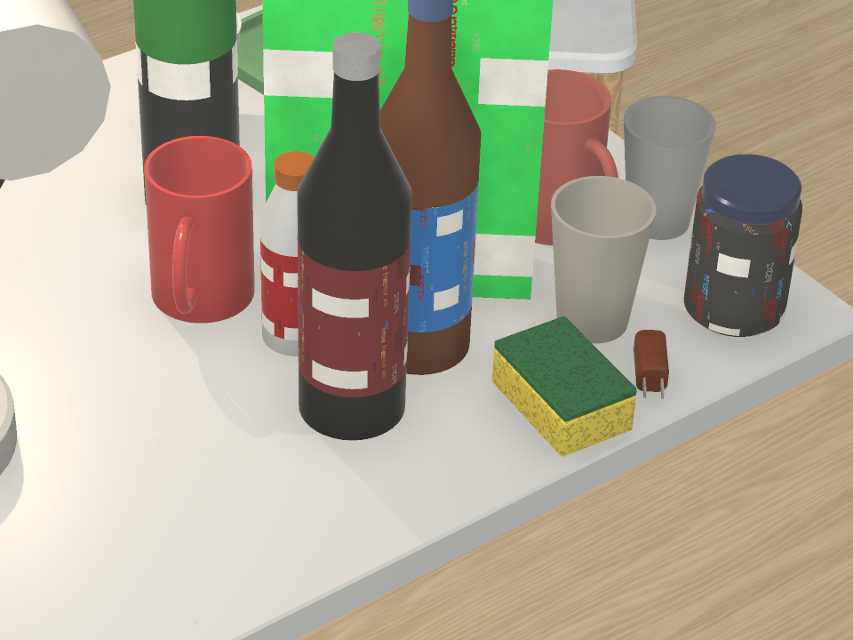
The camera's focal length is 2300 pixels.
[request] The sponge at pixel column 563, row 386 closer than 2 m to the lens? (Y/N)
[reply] Y
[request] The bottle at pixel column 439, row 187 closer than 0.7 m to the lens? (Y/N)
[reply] N
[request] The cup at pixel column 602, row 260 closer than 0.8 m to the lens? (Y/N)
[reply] N
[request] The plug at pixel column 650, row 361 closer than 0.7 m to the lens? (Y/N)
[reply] N
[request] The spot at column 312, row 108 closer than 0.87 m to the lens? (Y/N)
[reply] N
